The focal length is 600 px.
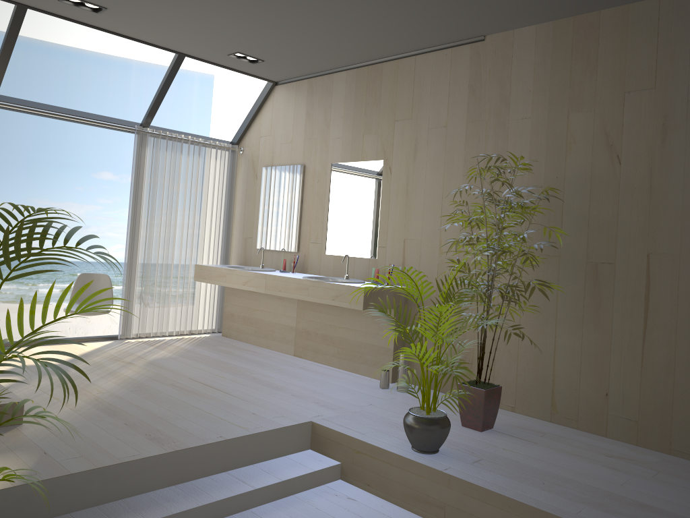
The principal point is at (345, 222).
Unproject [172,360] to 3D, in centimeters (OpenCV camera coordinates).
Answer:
(-147, 117, 509)

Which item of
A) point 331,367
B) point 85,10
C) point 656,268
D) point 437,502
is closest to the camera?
point 437,502

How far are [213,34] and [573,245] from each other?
3285 mm

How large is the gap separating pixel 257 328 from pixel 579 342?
3.26 metres

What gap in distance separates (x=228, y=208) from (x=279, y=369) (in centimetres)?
224

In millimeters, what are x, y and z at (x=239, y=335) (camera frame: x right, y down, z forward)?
(-1107, 1179, 6264)

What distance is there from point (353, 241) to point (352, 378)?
1.21m

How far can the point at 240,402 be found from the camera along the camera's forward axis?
156 inches

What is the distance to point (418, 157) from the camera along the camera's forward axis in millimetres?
4941

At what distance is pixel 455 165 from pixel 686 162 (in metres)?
1.63

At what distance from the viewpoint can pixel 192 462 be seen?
10.0 feet

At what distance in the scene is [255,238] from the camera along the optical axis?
6.42 metres

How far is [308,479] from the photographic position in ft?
10.7

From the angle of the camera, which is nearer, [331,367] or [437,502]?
[437,502]

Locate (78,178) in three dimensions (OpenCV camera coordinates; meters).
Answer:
(-6.72, -1.13, 15.04)

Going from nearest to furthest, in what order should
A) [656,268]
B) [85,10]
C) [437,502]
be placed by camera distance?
1. [437,502]
2. [656,268]
3. [85,10]

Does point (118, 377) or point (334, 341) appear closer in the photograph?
point (118, 377)

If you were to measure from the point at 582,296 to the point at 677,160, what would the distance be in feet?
3.32

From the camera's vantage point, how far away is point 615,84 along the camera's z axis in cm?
385

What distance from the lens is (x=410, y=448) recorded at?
3283mm

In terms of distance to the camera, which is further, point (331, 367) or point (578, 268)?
point (331, 367)

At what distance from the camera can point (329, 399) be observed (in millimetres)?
4179

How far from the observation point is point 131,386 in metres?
4.18
